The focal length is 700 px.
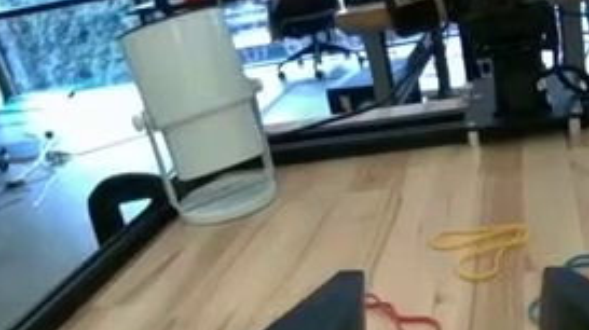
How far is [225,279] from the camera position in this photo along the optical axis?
1.921 ft

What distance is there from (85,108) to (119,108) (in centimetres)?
23.6

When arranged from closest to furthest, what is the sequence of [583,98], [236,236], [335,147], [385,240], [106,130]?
[385,240], [236,236], [583,98], [335,147], [106,130]

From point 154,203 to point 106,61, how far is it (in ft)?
13.920

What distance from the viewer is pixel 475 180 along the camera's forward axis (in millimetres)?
649

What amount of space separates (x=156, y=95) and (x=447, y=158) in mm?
297

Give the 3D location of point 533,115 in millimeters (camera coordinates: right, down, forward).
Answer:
(255, -53, 720)

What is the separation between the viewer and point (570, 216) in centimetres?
53.5

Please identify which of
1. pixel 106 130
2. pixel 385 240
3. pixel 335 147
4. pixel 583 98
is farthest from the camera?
pixel 106 130

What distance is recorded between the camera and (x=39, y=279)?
2.933 m

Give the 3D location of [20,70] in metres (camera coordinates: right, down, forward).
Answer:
(-1.804, -0.631, 4.977)

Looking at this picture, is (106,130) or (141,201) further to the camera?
(106,130)

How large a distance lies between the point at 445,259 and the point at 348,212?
0.151 metres

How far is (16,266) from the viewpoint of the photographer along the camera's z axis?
3129mm

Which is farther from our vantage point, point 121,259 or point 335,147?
point 335,147

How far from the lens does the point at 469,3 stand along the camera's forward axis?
1.801ft

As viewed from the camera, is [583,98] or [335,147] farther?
[335,147]

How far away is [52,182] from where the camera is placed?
4.244 meters

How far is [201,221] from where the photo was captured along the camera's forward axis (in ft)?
2.301

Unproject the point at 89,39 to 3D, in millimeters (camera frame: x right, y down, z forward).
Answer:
(-1302, -807, 4765)

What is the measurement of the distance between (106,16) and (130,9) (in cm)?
21.6

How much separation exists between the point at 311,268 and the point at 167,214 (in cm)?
23.1

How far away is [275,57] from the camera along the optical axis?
4.185 metres
